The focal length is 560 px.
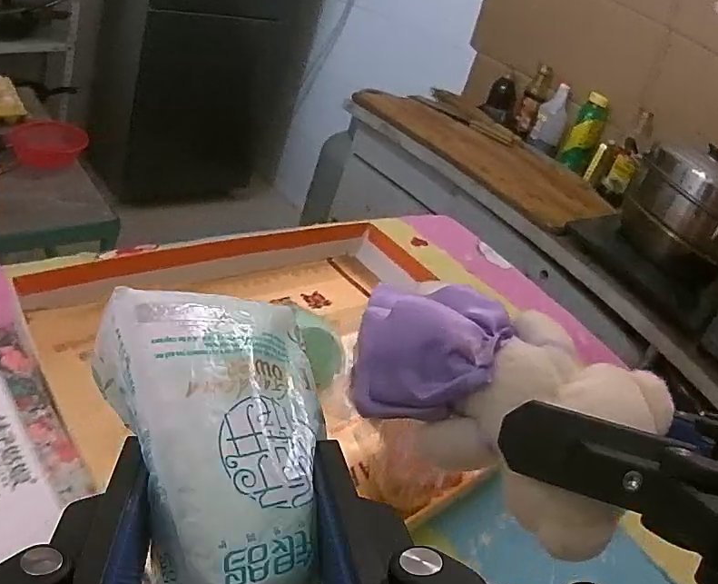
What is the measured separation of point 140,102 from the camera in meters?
1.739

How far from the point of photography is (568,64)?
1.401 meters

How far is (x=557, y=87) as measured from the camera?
4.678ft

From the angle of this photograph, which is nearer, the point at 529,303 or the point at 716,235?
the point at 529,303

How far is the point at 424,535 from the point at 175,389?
0.221m

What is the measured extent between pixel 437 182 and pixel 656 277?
0.497 meters

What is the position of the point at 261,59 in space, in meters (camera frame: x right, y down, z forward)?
(-0.338, -0.886, 1.984)

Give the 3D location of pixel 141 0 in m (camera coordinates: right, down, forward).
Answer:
(-0.673, -0.982, 1.579)

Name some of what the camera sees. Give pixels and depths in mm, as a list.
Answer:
- pale blue-green soft tissue pack (224,424): 104 mm

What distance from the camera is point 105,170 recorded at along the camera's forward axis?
2.009 m

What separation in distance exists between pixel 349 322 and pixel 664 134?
1.245 metres

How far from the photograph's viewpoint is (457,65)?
5.561 feet

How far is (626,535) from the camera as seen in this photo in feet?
1.089

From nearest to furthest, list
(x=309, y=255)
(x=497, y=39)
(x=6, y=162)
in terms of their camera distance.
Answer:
(x=309, y=255), (x=6, y=162), (x=497, y=39)

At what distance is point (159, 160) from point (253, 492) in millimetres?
2041

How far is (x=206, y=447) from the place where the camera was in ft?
0.326

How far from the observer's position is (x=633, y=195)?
39.37 inches

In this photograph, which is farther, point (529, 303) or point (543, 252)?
point (543, 252)
